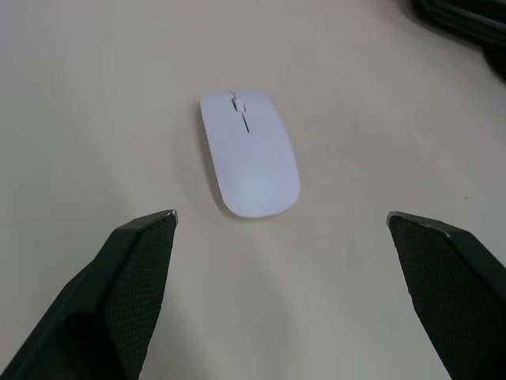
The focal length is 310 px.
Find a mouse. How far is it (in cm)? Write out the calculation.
Location: (250, 146)
Edges: (213, 161), (290, 142)
Apparent span = √((290 - 213)² + (161 - 142)²) = 79 px
Physical span ≈ 5.7 cm
Depth = focal length · physical span / apparent span = 310 · 5.7 / 79 = 22.4 cm
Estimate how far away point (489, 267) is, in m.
0.063
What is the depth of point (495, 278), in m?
0.061
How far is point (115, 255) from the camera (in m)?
0.066
